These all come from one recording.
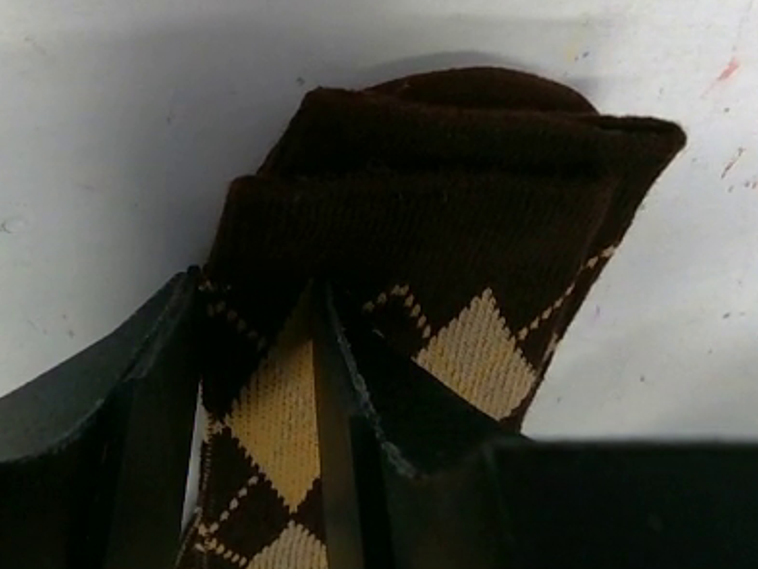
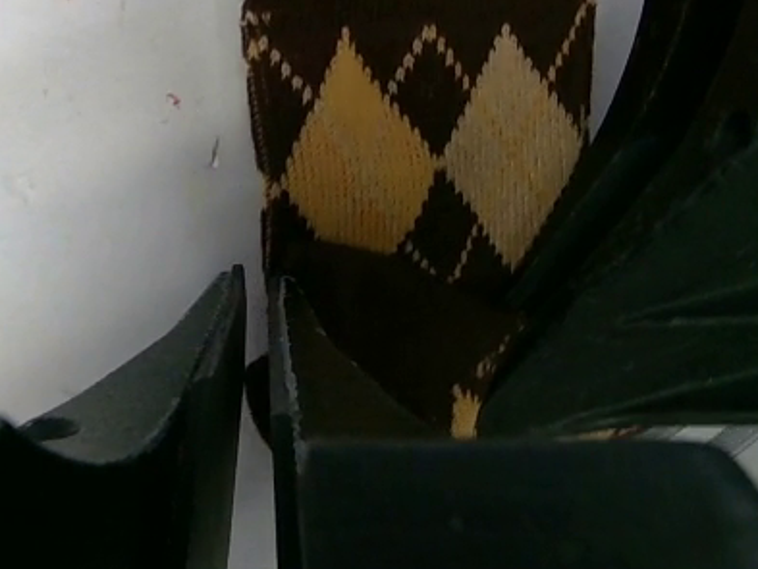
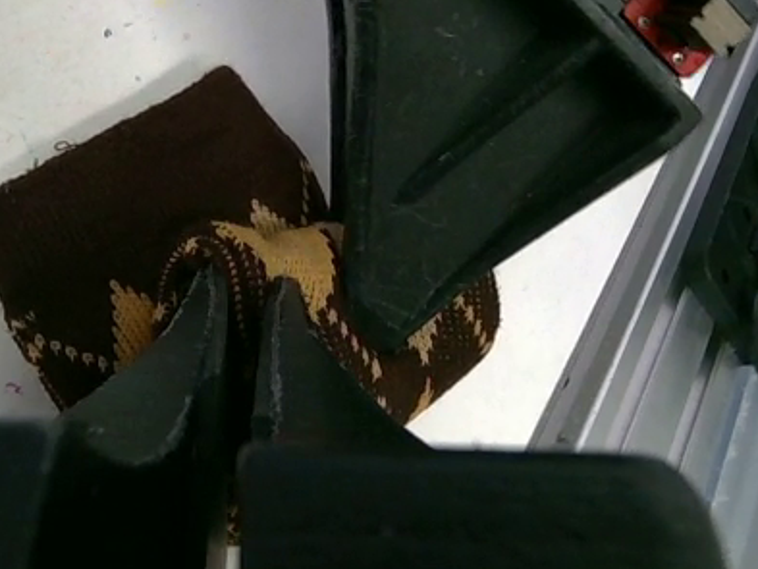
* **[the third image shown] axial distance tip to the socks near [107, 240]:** 1 cm
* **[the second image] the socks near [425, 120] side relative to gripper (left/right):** Right
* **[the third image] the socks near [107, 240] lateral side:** Left
